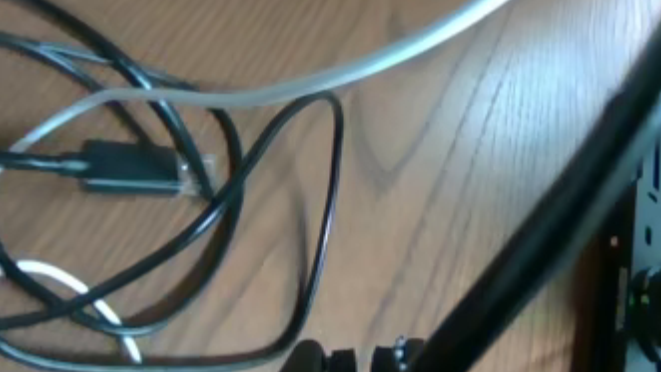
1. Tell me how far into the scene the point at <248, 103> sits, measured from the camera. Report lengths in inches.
12.6 inches
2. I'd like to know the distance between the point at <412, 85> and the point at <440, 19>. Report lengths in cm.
6.8 centimetres
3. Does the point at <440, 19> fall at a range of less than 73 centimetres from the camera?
yes
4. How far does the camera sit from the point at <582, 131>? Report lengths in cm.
48.0 centimetres
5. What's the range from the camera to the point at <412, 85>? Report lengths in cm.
39.2 centimetres
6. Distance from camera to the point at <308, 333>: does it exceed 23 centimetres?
yes
